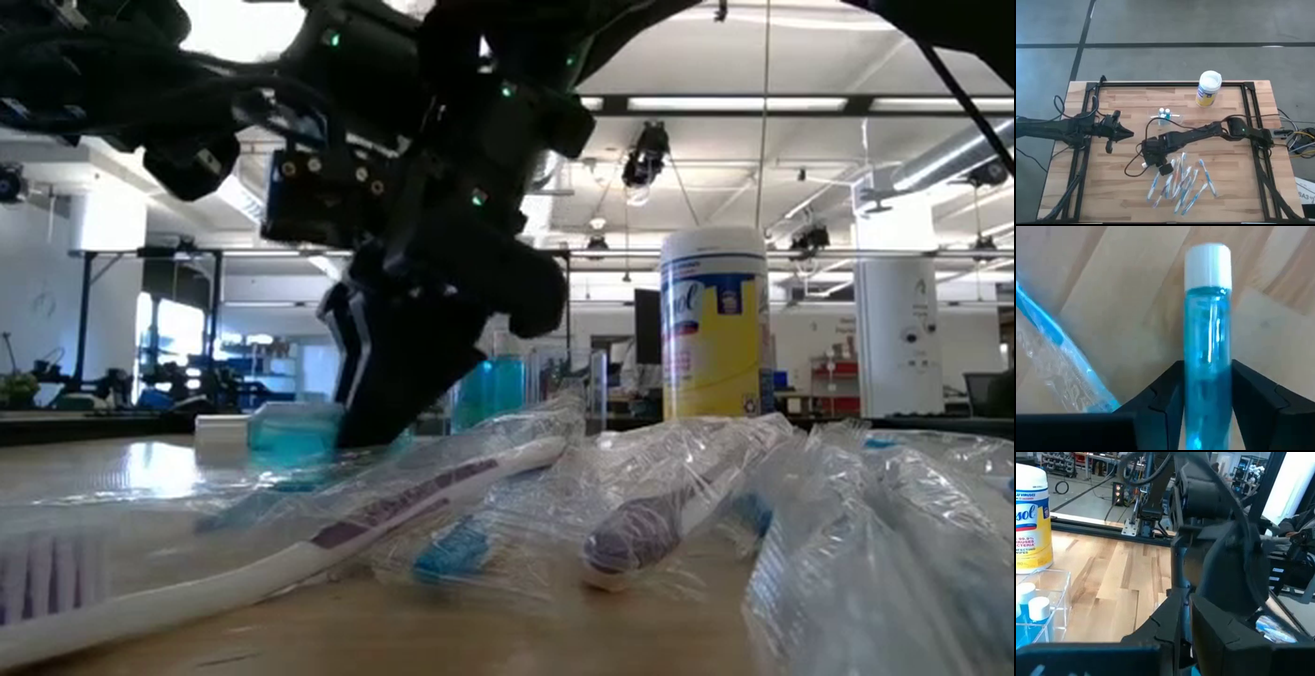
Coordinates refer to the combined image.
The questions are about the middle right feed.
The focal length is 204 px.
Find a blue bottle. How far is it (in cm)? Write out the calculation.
Pixel: (1206, 344)
Edge pixels: (1183, 346), (1230, 346)
Size in the image = 1230 - 1183 = 47 px
True size ~ 2.0 cm
Depth = focal length * true size / size in the image = 204 * 2.0 / 47 = 8.7 cm
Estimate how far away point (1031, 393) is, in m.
0.10
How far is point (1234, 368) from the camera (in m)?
0.09
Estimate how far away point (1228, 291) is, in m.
0.09
